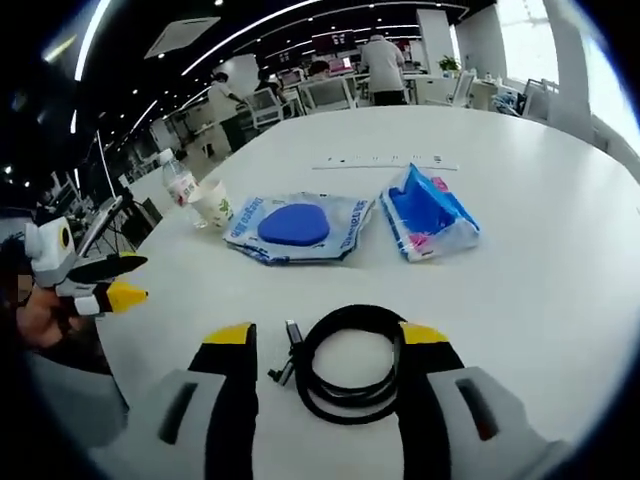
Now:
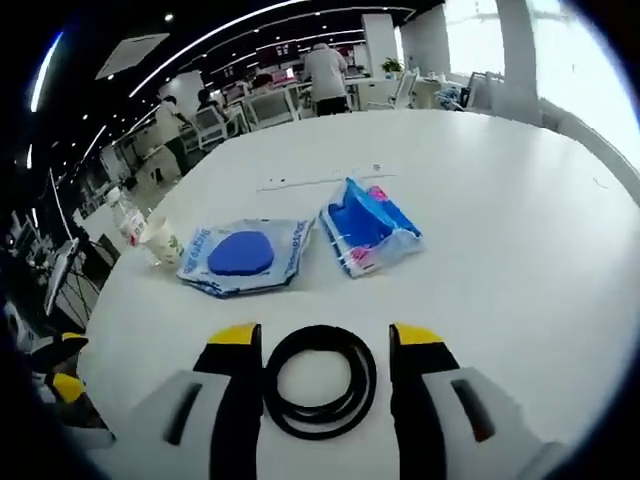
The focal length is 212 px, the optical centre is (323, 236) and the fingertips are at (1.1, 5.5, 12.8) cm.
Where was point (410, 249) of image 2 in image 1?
[468, 243]
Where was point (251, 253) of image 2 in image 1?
[305, 225]
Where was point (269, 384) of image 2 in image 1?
[303, 361]
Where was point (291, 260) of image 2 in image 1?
[349, 236]
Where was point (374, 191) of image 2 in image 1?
[436, 181]
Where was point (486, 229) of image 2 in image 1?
[540, 235]
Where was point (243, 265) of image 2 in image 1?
[296, 235]
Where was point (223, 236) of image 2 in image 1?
[277, 206]
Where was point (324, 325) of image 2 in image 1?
[373, 305]
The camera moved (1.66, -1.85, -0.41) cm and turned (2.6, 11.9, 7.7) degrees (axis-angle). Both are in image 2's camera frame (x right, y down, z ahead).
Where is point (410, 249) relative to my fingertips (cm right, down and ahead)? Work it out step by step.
In image 1: (468, 243)
Lens distortion: too large to triangulate
Depth: about 23.3 cm
Right of the camera: about 10.1 cm
Down from the camera: about 1.5 cm
Offset = (right, down, depth) - fingertips = (10.1, 1.5, 23.3) - (1.1, 5.5, 12.8) = (9.0, -4.0, 10.5) cm
Is that point where the fingertips would close? no
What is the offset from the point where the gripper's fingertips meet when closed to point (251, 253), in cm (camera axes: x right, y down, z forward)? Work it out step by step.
In image 1: (305, 225)
Lens distortion: too large to triangulate
Depth: about 27.6 cm
Right of the camera: about -9.8 cm
Down from the camera: about 2.3 cm
Offset = (right, down, depth) - fingertips = (-9.8, 2.3, 27.6) - (1.1, 5.5, 12.8) = (-10.9, -3.2, 14.8) cm
Is that point where the fingertips would close? no
